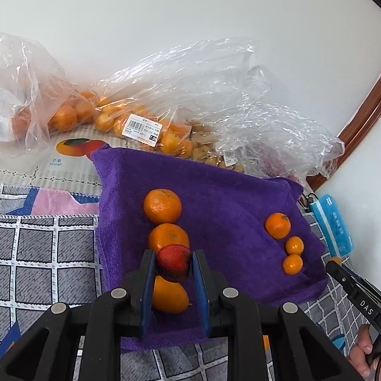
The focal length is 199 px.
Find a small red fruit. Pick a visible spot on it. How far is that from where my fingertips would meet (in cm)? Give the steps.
Where the fingertips would meet: at (173, 257), depth: about 13.1 cm
Small red fruit: at (173, 265), depth: about 11.1 cm
Ahead = object depth - fingertip depth = 11.1 - 13.1 = -2.0 cm
Right of the fingertips: about 0.1 cm
Down from the fingertips: about -0.1 cm
Distance = sqrt(ahead^2 + right^2 + down^2) = sqrt((-2.0)^2 + 0.1^2 + (-0.1)^2) = 2.0 cm
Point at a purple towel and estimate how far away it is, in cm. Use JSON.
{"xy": [225, 200], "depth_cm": 29.5}
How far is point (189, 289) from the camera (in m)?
0.189
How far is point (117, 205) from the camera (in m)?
0.178
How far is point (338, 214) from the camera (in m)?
0.349
